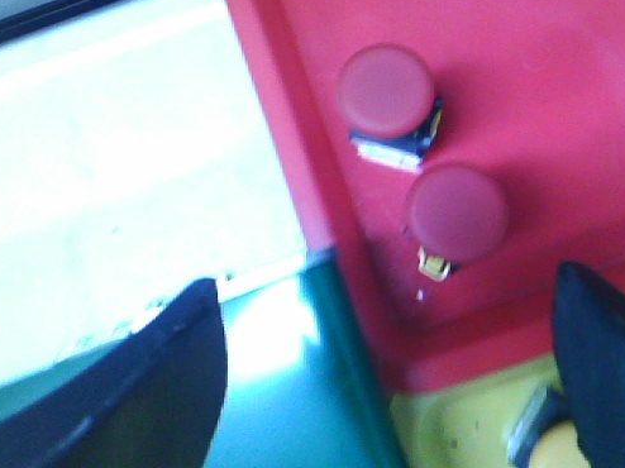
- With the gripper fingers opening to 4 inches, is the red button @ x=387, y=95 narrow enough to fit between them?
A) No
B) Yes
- B
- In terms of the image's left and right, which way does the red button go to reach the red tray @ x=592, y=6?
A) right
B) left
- A
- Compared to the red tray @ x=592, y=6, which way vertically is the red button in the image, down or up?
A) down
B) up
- A
